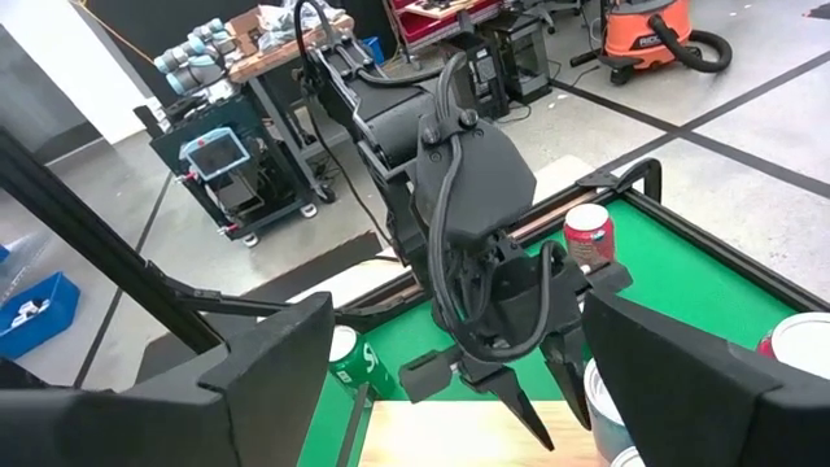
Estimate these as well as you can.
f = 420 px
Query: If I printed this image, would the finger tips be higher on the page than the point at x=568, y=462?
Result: Yes.
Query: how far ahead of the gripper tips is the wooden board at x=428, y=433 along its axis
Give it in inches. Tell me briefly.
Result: Something like 8.4 in.
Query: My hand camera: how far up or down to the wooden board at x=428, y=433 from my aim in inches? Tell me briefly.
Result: Around 10.4 in down, I think.
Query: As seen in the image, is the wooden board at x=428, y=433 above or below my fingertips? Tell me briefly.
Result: The wooden board at x=428, y=433 appears below the fingertips in the image.
